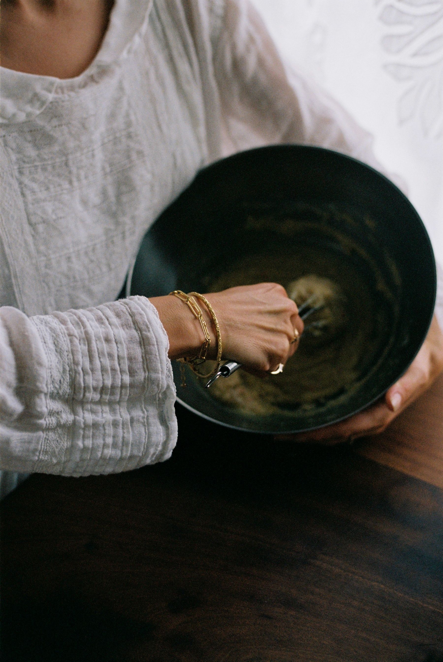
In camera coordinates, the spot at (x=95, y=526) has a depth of 0.644 m.
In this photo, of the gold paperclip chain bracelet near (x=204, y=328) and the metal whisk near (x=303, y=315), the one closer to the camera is the gold paperclip chain bracelet.
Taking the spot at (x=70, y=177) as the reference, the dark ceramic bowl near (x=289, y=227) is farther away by 0.130 m.
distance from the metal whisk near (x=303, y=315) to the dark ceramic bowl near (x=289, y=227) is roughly 0.102 m
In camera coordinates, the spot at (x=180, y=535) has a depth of 0.638 m.
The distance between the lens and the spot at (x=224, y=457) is 0.680 m.
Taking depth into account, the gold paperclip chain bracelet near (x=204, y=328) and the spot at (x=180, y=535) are 0.206 m apart.
